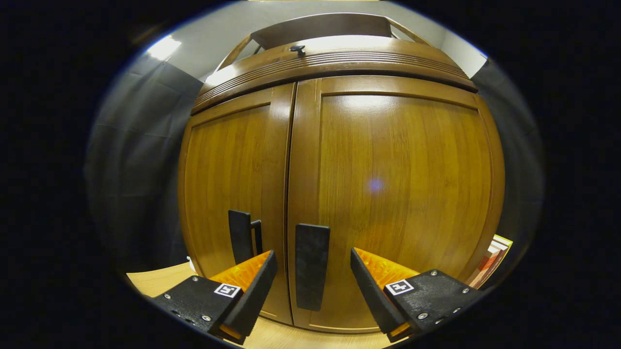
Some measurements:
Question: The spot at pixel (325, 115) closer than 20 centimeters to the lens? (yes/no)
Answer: Yes

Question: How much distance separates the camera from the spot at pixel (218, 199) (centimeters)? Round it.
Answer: Around 22 centimeters

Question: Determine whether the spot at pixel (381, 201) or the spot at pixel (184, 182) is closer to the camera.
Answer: The spot at pixel (381, 201)

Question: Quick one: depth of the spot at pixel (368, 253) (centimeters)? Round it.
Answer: Around 13 centimeters

